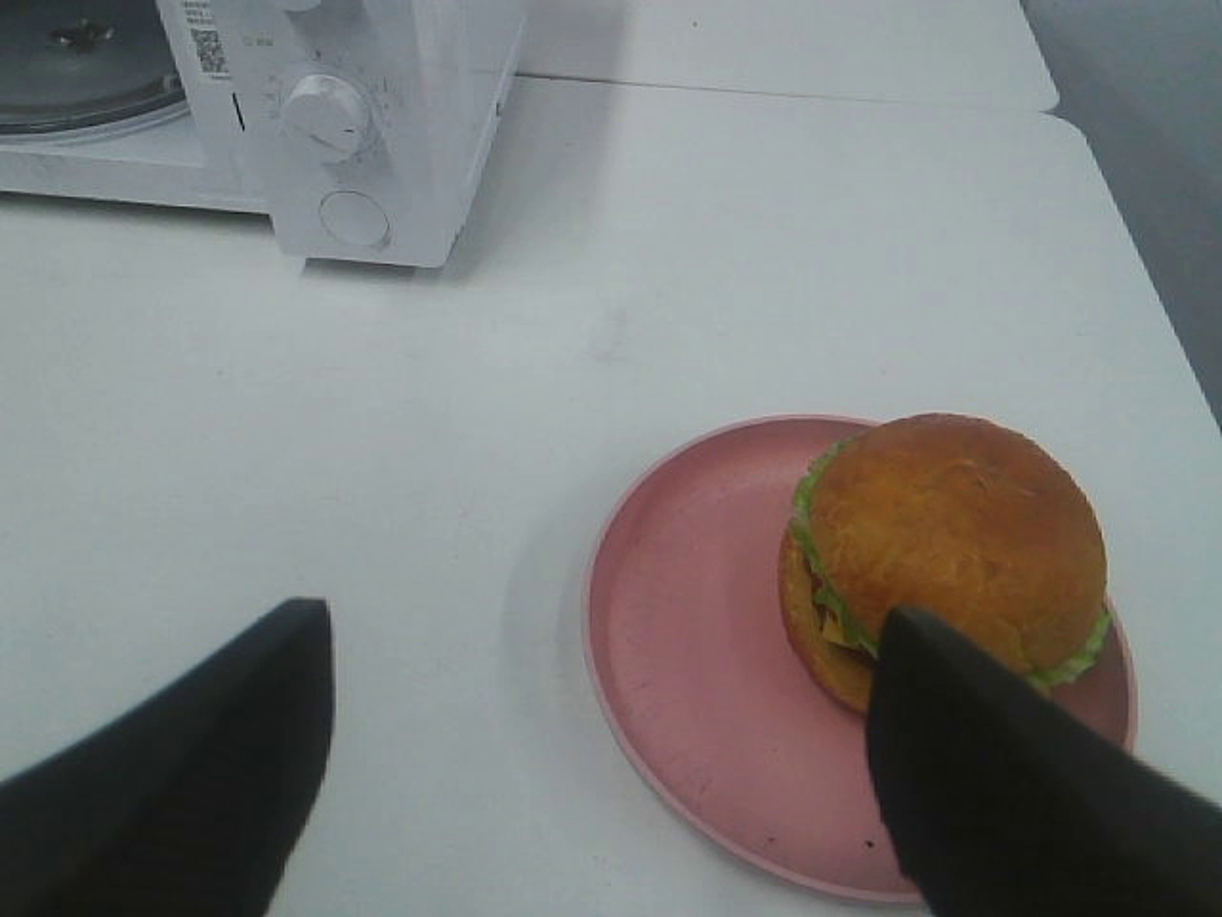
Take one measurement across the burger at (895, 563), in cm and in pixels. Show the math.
True size: about 12.4 cm
Edges: (779, 575), (1104, 542)
Size in pixels = sqrt((1104 - 779)^2 + (575 - 542)^2) = 327 px
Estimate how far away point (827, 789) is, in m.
0.354
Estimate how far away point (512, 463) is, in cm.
45.3
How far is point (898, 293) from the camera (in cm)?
54.0
